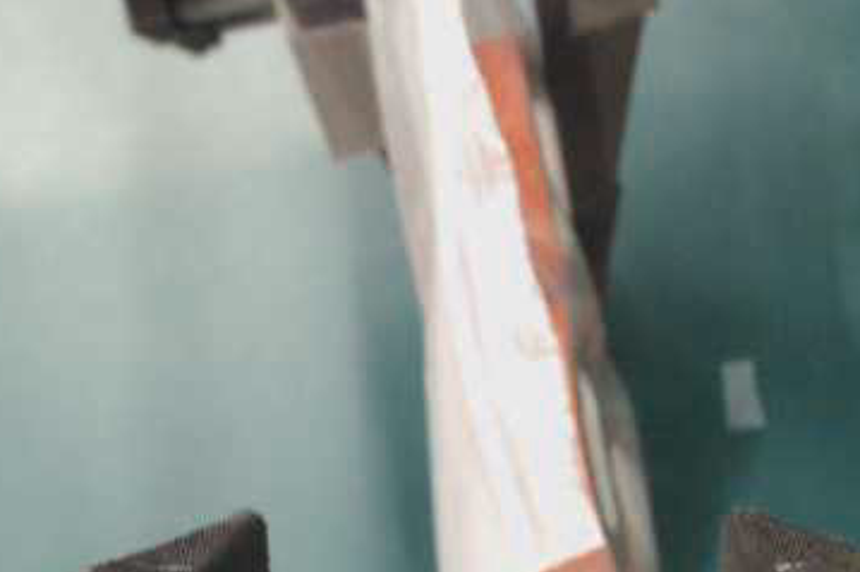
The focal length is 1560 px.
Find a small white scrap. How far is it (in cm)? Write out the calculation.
Position in the image: (741, 398)
Endpoints: (739, 360), (746, 434)
Apparent size = sqrt((746 - 739)^2 + (434 - 360)^2) = 74 px
Physical size ≈ 1.9 cm
Distance = focal length * physical size / apparent size = 1560 * 1.9 / 74 = 40.1 cm
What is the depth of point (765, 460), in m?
0.39
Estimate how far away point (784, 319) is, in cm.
39.6
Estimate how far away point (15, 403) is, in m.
0.43
